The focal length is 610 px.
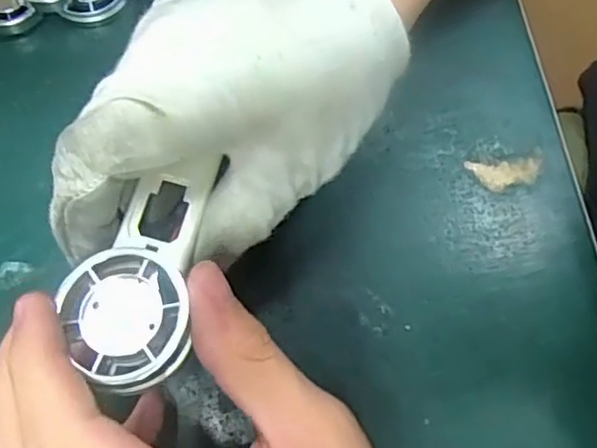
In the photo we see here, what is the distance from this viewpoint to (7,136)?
27.1cm

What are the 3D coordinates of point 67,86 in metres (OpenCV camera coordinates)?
(-0.107, -0.064, 0.280)

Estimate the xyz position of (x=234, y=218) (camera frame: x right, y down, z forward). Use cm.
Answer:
(-2.0, -0.2, 19.4)

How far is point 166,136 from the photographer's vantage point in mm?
167

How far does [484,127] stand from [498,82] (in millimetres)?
26

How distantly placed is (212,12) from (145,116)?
41 mm

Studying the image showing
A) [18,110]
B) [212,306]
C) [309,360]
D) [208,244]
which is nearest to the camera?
[212,306]

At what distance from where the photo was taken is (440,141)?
0.916ft

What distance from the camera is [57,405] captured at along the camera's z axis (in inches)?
5.72

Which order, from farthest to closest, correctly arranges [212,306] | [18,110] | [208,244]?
[18,110], [208,244], [212,306]

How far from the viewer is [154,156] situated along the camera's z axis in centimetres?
16.9

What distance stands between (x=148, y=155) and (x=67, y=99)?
0.440 feet

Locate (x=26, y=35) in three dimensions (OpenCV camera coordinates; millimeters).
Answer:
(-129, -89, 282)

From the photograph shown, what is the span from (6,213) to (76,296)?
107 millimetres

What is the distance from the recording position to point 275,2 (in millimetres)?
182

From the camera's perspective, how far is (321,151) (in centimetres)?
19.5

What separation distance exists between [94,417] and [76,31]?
202mm

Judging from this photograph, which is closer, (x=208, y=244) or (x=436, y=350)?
(x=208, y=244)

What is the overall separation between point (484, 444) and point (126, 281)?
154 mm

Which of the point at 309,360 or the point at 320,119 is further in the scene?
the point at 309,360

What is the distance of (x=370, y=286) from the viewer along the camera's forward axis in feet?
0.846

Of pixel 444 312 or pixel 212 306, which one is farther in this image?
pixel 444 312

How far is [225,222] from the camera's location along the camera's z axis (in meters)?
0.193
